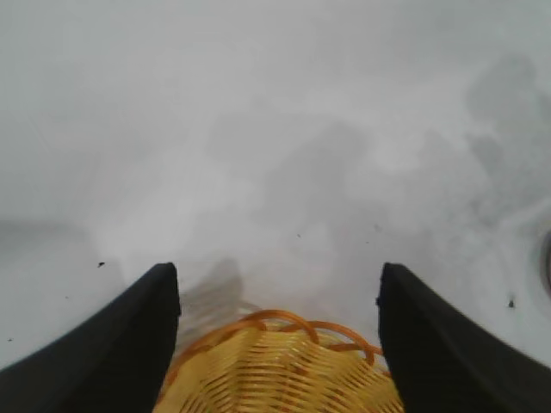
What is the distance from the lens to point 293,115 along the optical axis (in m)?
0.300

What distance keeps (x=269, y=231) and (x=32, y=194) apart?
131 millimetres

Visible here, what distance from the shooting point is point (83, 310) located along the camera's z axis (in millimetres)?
230

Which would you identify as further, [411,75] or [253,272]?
[411,75]

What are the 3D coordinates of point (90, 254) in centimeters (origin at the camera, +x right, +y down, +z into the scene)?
(-10.1, 3.1, 23.7)

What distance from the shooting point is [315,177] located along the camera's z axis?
0.971 ft

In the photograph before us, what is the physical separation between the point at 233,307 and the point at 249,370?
0.171 feet

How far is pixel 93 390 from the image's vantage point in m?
0.071

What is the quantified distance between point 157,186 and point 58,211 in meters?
0.053

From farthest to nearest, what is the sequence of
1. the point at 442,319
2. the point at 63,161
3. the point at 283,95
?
the point at 283,95
the point at 63,161
the point at 442,319

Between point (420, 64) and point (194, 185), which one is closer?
point (194, 185)

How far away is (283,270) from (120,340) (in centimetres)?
19.5

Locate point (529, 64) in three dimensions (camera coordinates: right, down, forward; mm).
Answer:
(202, -106, 364)

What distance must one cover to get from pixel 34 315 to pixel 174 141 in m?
0.117

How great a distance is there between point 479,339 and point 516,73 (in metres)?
0.338

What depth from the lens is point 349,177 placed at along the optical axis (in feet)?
0.992

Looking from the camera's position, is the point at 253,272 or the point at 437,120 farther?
the point at 437,120

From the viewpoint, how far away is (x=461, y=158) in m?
0.329

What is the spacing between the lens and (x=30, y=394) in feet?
0.209

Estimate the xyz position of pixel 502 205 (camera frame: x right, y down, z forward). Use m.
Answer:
(0.162, 0.007, 0.327)

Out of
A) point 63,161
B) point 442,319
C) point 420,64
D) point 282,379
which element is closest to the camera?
point 442,319

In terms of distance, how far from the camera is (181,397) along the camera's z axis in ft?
0.620

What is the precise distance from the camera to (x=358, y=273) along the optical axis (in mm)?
286
